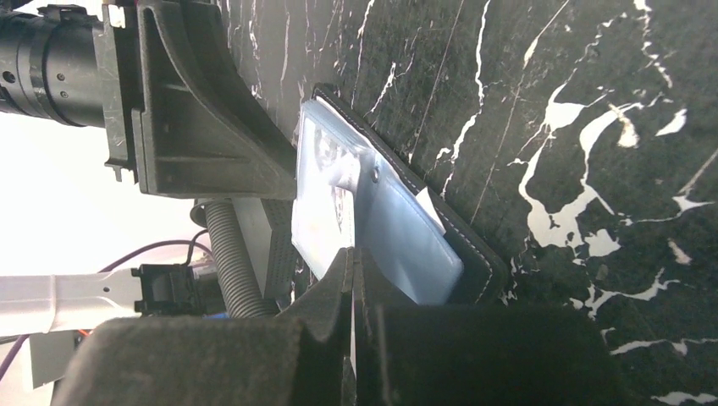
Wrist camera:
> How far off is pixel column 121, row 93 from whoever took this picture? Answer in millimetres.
approx. 183 mm
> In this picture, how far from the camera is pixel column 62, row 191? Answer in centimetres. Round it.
approx. 64 cm
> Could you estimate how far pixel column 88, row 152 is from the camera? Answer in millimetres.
approx. 624 mm
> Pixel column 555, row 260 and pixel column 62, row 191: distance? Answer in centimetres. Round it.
approx. 79 cm
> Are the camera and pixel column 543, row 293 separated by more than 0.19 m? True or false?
false
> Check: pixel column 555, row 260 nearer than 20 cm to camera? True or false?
true
